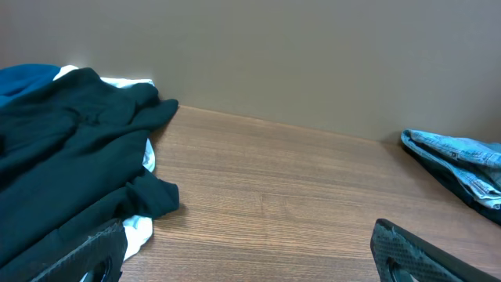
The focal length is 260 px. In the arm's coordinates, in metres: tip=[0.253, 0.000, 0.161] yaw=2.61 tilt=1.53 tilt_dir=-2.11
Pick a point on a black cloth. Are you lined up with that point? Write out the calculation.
Black cloth: at (70, 157)
Where the gripper would land if it went straight down: below the image
Error right in the image ~ -0.190 m
Error up in the image ~ 0.189 m
Image right, in the arm's axes = (cos(yaw), sin(yaw)) = (cos(2.61), sin(2.61)) = (-0.862, 0.507)
Image up, in the arm's axes = (-sin(yaw), cos(yaw)) = (-0.507, -0.862)
Move = error right * image right + error up * image up = -0.190 * (-0.862, 0.507) + 0.189 * (-0.507, -0.862) = (0.068, -0.259) m
New position = tip + move = (0.253, 0.000) + (0.068, -0.259) = (0.321, -0.259) m
Length of the move = sqrt(0.068**2 + (-0.259)**2) = 0.268 m
Lined up (within 0.02 m)? 0.268 >= 0.02, so no
